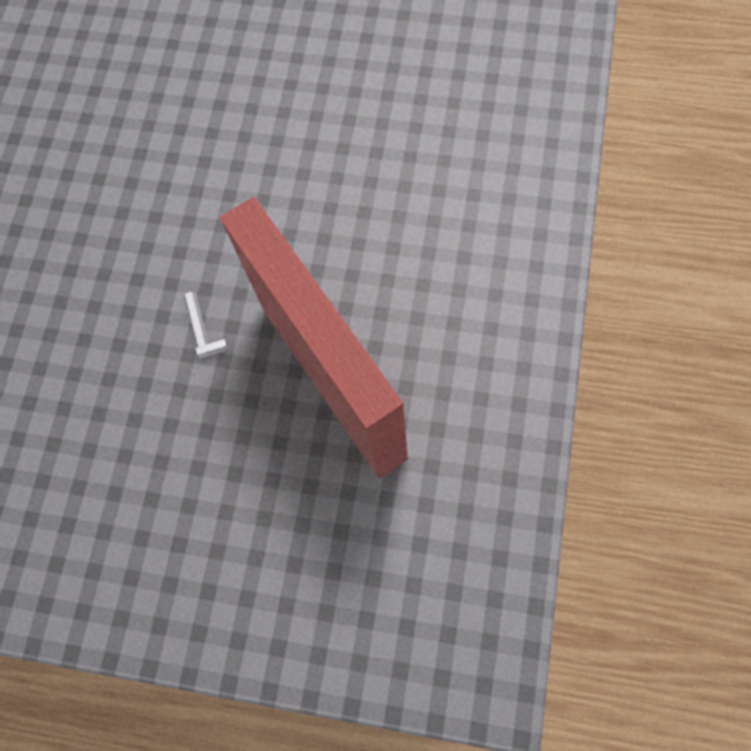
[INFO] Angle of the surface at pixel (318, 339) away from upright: 90 deg
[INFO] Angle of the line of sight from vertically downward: 19 deg
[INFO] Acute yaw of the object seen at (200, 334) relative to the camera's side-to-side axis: 73 deg
